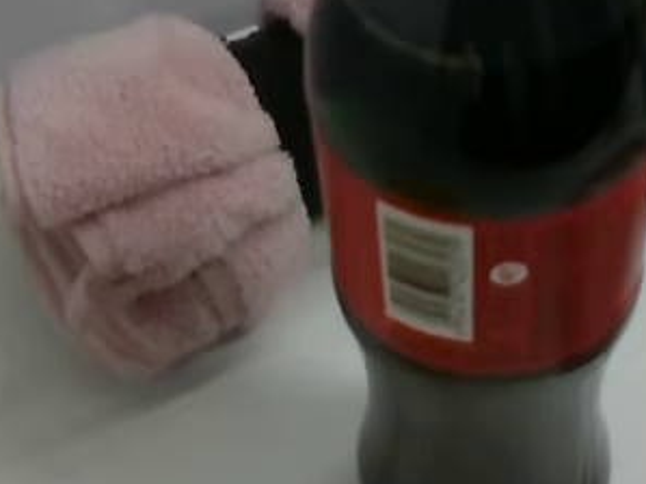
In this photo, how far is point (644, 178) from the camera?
213mm

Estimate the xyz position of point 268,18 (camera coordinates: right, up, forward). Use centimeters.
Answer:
(-1.6, 6.5, 38.0)

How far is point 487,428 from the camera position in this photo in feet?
0.85

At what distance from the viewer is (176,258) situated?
0.34m

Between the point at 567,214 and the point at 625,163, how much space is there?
0.01 metres

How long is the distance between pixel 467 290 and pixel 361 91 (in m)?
0.04

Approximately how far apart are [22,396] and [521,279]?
0.20 m

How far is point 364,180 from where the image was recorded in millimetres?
207

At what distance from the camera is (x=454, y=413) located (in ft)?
0.84

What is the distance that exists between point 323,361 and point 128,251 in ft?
0.24

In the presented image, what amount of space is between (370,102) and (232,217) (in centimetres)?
15.4

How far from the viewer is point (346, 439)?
0.36 metres

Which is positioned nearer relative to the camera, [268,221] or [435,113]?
[435,113]

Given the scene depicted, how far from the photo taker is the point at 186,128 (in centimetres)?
34.0

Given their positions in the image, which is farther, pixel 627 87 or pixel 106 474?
pixel 106 474

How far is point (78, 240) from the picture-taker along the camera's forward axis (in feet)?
1.11

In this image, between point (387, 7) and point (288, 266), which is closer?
point (387, 7)

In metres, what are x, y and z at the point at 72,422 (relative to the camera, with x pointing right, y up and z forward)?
(-0.069, -0.050, 0.371)

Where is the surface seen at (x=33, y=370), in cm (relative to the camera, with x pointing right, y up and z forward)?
(-8.3, -3.7, 38.2)

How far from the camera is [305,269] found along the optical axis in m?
0.40

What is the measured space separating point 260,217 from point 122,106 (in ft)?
0.15
